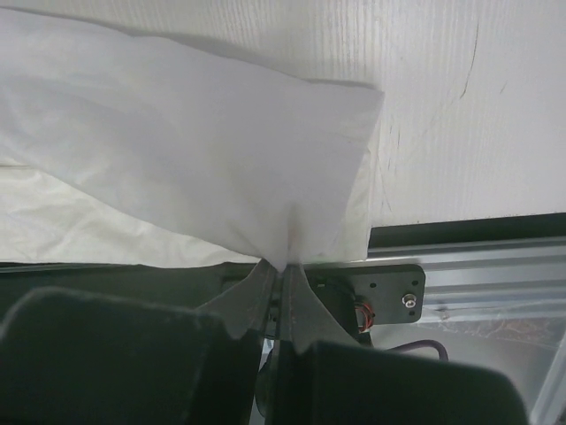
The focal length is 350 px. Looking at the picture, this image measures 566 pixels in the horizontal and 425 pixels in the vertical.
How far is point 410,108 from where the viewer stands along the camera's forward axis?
11.26 inches

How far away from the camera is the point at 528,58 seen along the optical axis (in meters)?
0.261

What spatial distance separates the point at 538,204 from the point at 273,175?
26.6 centimetres

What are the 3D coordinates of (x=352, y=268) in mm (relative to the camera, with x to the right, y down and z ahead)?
(78, 58, 391)

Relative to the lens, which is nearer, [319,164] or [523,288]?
[319,164]

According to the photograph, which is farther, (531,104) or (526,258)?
(526,258)

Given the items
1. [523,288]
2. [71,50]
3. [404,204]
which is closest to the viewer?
[71,50]

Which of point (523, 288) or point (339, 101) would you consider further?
point (523, 288)

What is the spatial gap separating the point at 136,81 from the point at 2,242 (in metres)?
0.241

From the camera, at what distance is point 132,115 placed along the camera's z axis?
27.8cm

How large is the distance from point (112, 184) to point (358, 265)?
26.4cm

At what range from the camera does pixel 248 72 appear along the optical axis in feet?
0.877

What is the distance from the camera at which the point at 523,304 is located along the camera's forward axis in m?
0.416

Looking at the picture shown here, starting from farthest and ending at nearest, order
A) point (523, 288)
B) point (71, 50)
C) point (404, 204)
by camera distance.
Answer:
1. point (523, 288)
2. point (404, 204)
3. point (71, 50)

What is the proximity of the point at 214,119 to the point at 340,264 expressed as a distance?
0.210m

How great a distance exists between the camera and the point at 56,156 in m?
0.293

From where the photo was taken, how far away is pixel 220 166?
293 millimetres

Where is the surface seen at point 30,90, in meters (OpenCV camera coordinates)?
(-0.202, -0.101, 0.272)

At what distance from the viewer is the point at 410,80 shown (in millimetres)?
273

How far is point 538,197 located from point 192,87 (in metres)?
0.337

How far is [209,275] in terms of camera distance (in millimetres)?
394

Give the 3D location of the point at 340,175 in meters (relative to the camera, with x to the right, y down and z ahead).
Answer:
(0.050, -0.036, 0.301)

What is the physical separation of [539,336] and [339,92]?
1.400 feet
